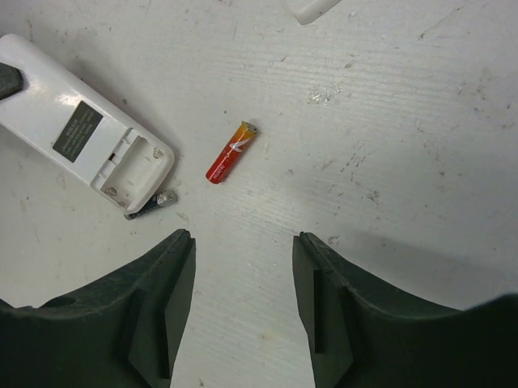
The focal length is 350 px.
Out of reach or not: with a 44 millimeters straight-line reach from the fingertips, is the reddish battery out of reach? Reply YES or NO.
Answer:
YES
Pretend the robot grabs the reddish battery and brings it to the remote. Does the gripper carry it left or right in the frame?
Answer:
left
